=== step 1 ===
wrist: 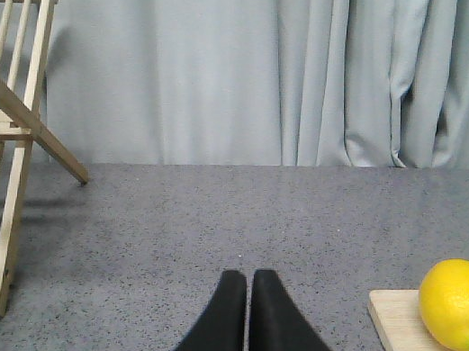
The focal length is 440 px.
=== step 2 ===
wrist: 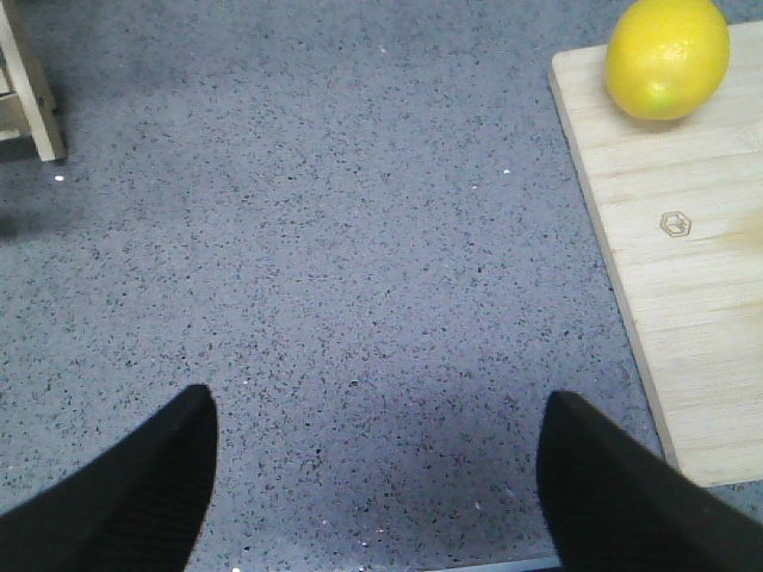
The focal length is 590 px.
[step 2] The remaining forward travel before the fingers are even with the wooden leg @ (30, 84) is 31.2 centimetres.
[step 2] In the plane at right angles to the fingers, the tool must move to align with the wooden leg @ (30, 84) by 22.7 centimetres left and 4.5 centimetres up.
